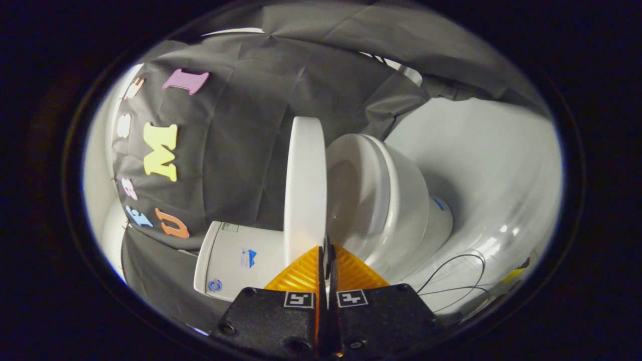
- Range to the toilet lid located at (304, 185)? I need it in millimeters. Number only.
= 148
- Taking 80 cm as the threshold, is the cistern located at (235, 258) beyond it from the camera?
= No
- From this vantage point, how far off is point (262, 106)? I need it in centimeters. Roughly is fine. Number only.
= 73
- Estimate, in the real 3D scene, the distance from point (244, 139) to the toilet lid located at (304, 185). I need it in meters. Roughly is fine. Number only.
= 0.82
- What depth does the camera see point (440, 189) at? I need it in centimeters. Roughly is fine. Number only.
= 43
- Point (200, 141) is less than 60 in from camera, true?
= Yes
